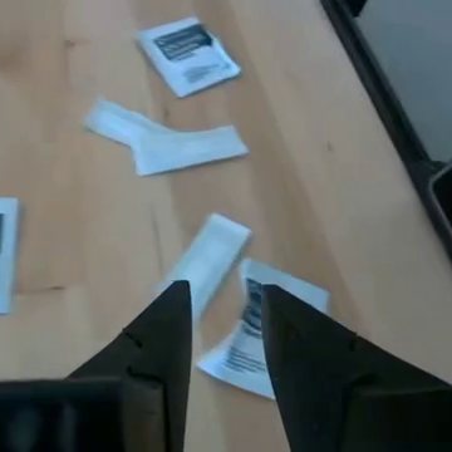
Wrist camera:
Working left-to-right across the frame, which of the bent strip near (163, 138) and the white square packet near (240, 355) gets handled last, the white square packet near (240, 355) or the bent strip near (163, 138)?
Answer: The white square packet
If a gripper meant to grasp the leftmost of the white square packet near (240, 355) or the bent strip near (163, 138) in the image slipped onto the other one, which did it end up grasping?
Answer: The white square packet
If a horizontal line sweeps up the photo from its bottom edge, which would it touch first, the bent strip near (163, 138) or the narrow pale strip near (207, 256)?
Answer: The narrow pale strip
